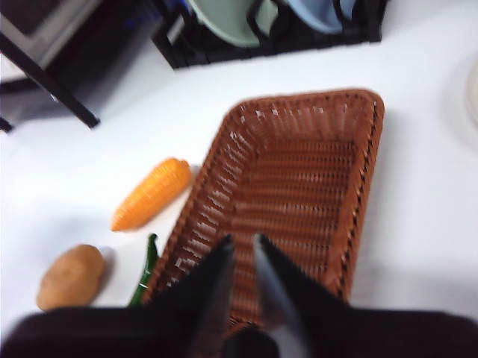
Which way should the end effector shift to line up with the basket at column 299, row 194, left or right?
To center on the basket at column 299, row 194, the arm must translate right.

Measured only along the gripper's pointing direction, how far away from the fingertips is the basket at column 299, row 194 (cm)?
Along the tool axis, the basket at column 299, row 194 sits beyond the tool tip by 24.1 cm.

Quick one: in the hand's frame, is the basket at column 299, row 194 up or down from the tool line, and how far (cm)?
In the gripper's own frame, the vertical correction needed to align with the basket at column 299, row 194 is 8.6 cm down.

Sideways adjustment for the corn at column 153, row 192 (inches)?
To line the gripper up with the corn at column 153, row 192, it needs to move 4.7 in left.

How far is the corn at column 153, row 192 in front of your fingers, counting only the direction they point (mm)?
The fingertips would draw even with the corn at column 153, row 192 after a forward move of 292 mm.

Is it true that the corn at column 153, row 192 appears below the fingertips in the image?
No.

